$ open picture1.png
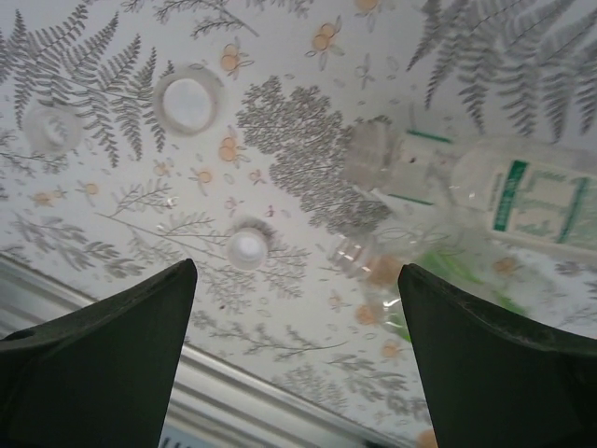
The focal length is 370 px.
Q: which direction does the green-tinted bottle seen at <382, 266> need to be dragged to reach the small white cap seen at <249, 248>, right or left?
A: left
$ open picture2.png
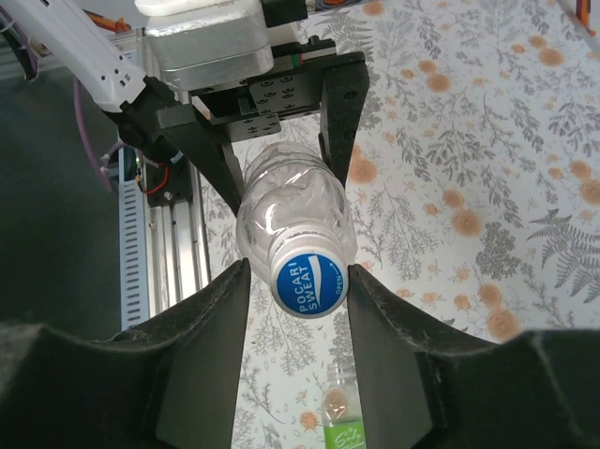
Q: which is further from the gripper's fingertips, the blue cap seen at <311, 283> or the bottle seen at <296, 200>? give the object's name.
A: the bottle
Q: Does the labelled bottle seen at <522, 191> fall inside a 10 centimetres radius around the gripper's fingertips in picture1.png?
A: nope
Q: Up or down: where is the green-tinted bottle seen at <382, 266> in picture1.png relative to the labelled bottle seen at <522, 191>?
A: down
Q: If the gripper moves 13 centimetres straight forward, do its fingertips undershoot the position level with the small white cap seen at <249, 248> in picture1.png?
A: nope
